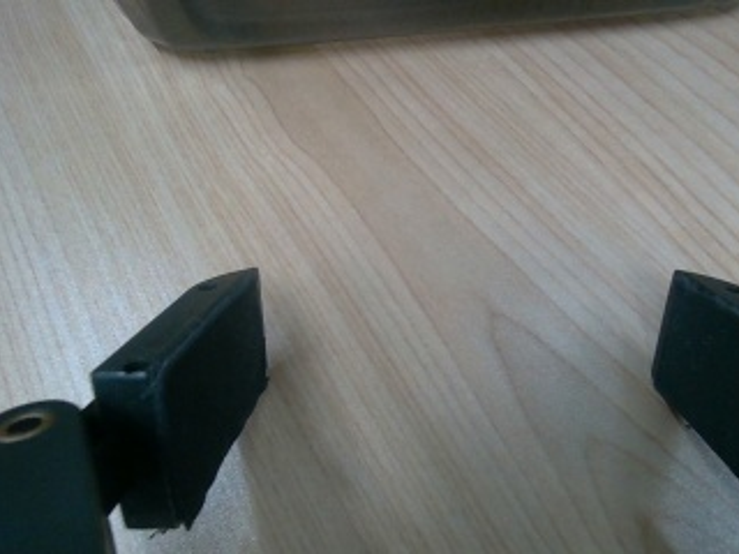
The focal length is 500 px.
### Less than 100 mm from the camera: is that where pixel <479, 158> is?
No.

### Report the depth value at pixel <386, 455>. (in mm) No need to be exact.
94

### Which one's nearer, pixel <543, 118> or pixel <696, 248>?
pixel <696, 248>

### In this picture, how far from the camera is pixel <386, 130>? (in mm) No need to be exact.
132

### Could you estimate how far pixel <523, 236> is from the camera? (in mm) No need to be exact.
114

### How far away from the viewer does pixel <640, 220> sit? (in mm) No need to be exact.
113

